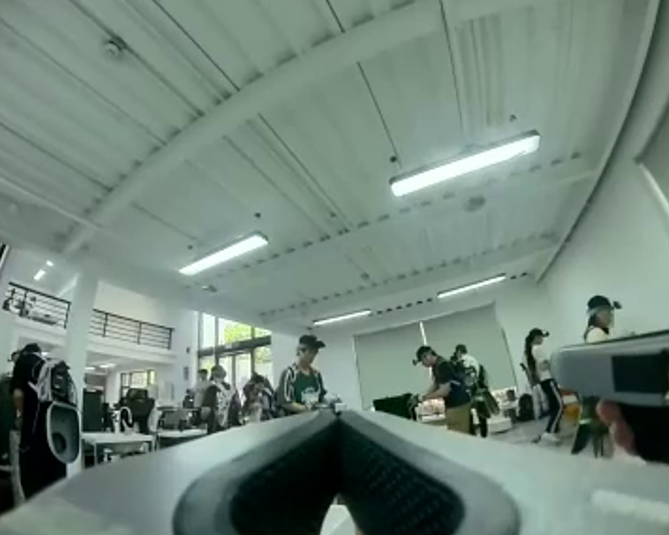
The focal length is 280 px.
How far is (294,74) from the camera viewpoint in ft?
4.433

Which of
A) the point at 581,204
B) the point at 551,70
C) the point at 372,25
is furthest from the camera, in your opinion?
the point at 581,204

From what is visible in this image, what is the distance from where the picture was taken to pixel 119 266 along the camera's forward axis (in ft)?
9.968

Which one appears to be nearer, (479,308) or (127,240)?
(127,240)

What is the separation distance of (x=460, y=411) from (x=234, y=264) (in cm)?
320.5

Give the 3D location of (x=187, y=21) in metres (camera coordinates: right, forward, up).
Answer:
(-0.748, 1.079, 1.263)

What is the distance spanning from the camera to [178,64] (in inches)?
50.39

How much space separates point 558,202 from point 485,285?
2.094 m

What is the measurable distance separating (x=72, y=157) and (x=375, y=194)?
260.0 cm

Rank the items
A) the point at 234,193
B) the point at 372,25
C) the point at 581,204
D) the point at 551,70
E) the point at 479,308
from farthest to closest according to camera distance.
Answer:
the point at 479,308 > the point at 581,204 > the point at 234,193 > the point at 551,70 > the point at 372,25

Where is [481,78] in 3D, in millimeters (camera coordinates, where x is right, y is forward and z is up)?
(981, 1562, 1259)

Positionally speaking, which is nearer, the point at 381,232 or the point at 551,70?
the point at 551,70

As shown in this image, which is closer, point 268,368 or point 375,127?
point 375,127

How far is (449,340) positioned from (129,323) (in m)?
5.931

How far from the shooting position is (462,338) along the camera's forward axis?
4.905 metres

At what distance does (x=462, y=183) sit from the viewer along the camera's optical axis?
257.4 cm

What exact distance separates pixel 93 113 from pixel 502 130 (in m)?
3.010

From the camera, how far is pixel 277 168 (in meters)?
2.169

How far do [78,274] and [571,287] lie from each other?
21.756 ft

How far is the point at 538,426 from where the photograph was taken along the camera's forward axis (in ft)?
11.968

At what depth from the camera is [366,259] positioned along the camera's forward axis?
3835 millimetres

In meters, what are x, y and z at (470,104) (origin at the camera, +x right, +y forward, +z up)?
(0.972, 1.757, 1.165)

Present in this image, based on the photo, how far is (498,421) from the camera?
425.0 cm
